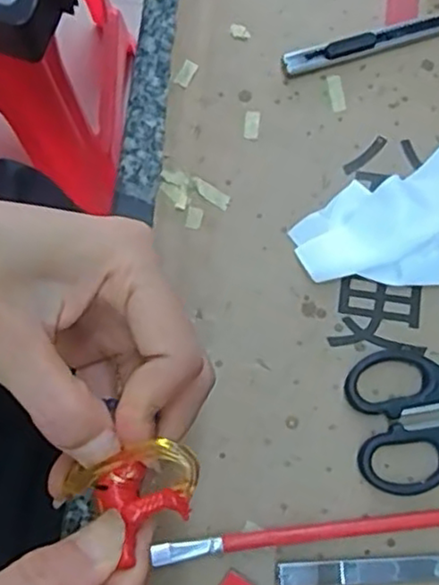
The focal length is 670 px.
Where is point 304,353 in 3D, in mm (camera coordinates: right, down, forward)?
(43, 31, 333)

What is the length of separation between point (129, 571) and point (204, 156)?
0.224 m

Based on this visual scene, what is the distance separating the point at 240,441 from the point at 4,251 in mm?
157

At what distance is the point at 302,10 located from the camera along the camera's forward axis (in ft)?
1.260

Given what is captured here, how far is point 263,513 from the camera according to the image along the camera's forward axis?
0.311m

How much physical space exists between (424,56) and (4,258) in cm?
27.4

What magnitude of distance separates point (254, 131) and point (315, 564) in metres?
0.221

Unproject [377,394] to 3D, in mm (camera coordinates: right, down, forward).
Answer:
(78, 51, 327)

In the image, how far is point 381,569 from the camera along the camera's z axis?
0.302 meters

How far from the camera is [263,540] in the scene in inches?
11.98

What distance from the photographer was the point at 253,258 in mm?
346

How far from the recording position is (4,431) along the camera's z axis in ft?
1.479

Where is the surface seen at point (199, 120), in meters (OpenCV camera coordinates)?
(-0.010, -0.091, 0.370)

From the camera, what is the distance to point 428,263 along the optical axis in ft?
1.094

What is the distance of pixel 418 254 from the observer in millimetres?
331

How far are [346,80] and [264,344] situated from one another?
155 millimetres

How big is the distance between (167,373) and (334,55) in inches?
9.30

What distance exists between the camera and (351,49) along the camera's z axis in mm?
373
